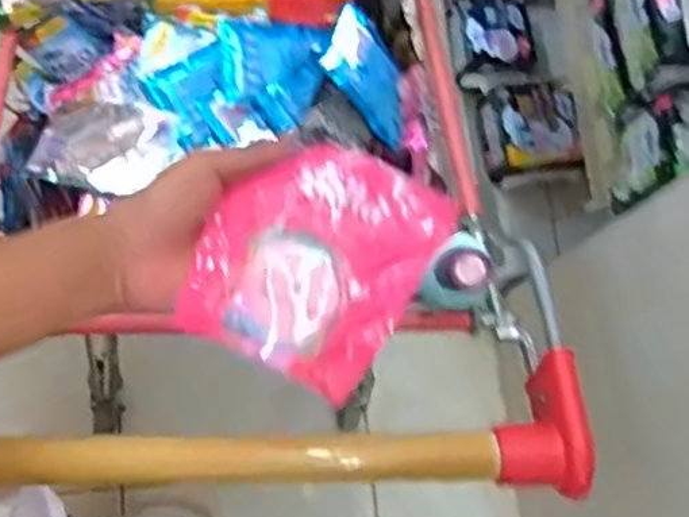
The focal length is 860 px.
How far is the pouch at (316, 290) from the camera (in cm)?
46.4
